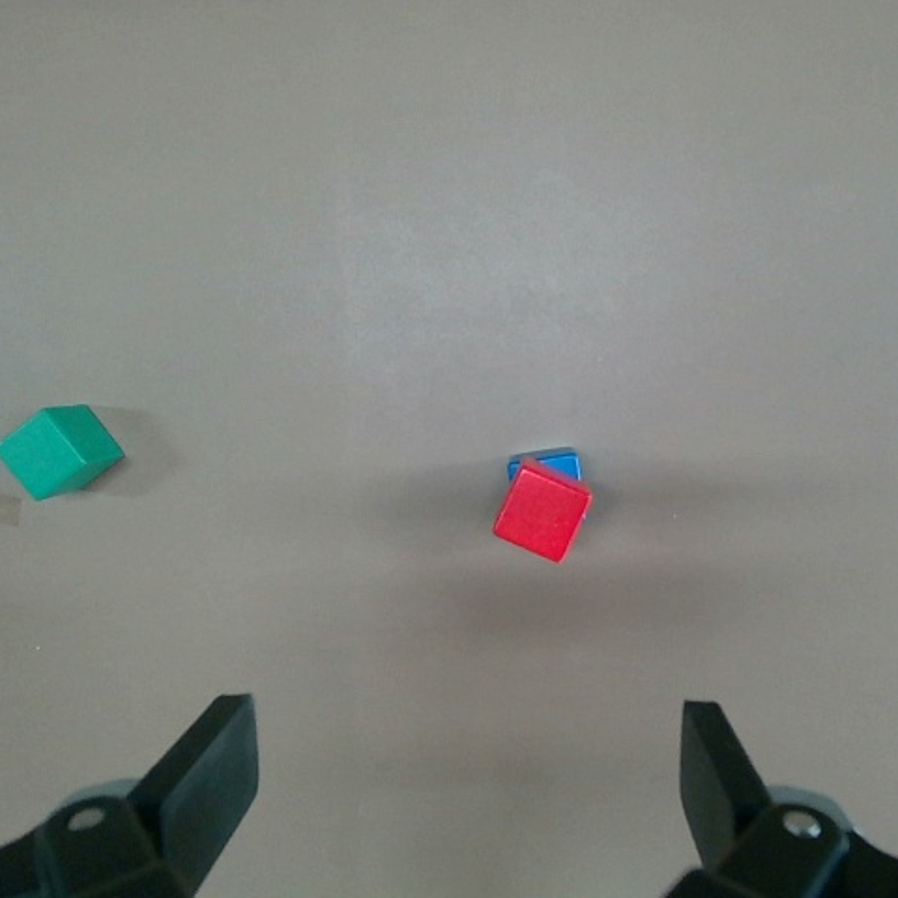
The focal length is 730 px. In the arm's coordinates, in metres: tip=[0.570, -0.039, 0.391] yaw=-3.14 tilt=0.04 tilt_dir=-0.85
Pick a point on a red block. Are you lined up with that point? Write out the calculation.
Red block: pixel (545, 506)
Spot straight below the gripper: (512, 505)
Gap right in the picture ≈ 0.020 m
Gap up in the picture ≈ -0.001 m
Picture right, in the arm's axes = (cos(yaw), sin(yaw)) = (cos(-3.14), sin(-3.14)) = (-1.000, -0.002)
Picture up, in the arm's axes = (-sin(yaw), cos(yaw)) = (0.002, -1.000)
Move = gap right · picture right + gap up · picture up = 0.020 · (-1.000, -0.002) + (-0.001) · (0.002, -1.000) = (-0.020, 0.001) m
Goal = tip + move = (0.570, -0.039) + (-0.020, 0.001) = (0.550, -0.038) m
Length of the move = √((-0.020)² + 0.001²) = 0.02002 m
Lined up (within 0.02 m)? 0.02002 ≥ 0.02, so no
